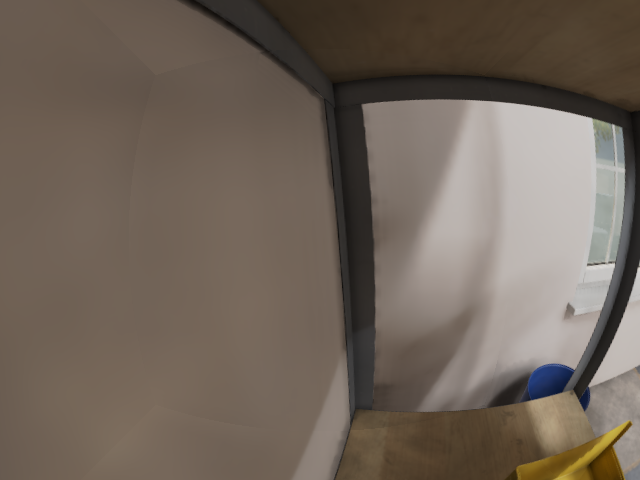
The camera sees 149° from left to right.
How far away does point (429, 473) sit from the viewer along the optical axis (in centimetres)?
23.2

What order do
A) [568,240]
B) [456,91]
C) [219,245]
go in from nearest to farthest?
[219,245] < [456,91] < [568,240]

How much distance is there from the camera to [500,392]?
744 millimetres

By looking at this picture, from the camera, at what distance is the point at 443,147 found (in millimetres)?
608

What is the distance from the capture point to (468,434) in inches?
11.04

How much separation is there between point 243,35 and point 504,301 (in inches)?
37.23

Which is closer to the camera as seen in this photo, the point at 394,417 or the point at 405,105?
the point at 394,417

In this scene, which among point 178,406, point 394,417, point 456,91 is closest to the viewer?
point 178,406

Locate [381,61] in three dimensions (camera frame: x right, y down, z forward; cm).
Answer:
(6.4, -18.5, 20.0)

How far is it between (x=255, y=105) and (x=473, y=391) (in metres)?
1.232

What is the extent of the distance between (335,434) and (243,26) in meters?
0.453

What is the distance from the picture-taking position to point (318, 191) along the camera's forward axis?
228mm

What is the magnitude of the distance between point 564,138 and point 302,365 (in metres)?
0.953

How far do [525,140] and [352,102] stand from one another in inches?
25.59

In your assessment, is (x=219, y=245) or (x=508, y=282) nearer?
(x=219, y=245)

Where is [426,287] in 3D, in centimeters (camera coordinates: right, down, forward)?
(34.9, 15.6, 73.7)

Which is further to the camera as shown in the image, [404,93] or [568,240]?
[568,240]

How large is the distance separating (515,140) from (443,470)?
2.725 ft

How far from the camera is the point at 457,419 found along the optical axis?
32.1 cm

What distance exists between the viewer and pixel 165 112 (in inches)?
2.59

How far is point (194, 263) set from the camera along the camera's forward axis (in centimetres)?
8.4

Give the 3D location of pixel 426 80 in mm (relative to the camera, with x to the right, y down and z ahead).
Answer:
(128, -192, 230)

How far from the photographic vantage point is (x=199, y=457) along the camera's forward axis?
66 millimetres
